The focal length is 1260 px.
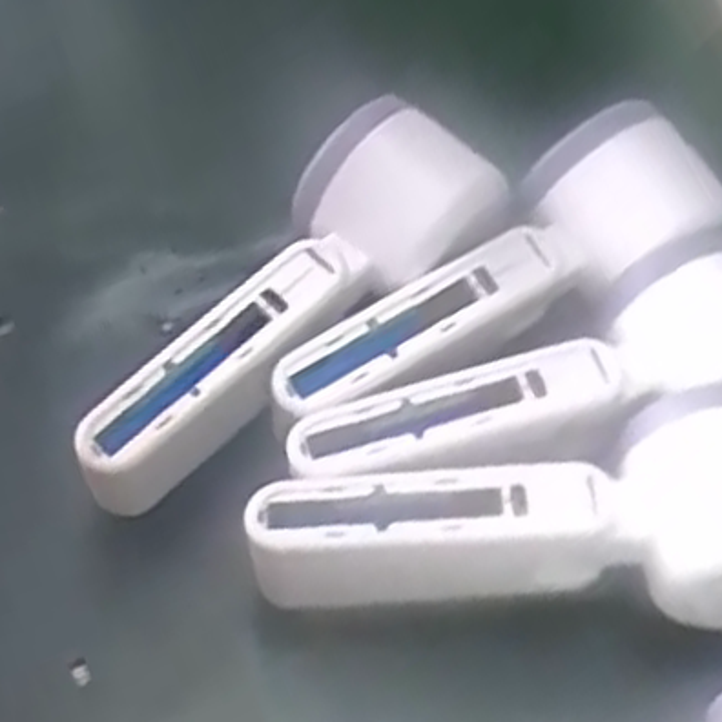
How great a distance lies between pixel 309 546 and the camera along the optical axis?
1.159 feet

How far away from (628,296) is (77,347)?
0.595ft

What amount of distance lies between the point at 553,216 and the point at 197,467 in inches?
5.56

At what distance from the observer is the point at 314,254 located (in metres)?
0.396

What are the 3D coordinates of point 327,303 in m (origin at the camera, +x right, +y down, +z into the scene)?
(-0.010, -0.018, 0.390)

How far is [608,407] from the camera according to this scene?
1.234 feet

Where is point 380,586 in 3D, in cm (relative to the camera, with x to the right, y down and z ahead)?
(0.5, 6.4, 36.3)

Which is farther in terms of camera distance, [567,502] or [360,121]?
[360,121]

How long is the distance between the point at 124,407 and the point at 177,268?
3.21 inches

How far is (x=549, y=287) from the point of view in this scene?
1.323 feet

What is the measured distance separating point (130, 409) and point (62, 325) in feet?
0.247

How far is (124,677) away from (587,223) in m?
0.203

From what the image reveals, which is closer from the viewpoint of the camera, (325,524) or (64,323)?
(325,524)

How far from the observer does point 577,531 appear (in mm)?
355

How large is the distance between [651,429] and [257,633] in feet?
0.423

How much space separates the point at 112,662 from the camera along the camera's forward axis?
0.366 metres

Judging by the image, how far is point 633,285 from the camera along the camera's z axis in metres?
0.398

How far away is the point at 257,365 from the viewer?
0.381 meters

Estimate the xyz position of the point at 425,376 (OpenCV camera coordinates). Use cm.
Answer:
(2.0, 0.5, 38.6)

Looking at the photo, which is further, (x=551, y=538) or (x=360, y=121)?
(x=360, y=121)

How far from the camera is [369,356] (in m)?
0.385
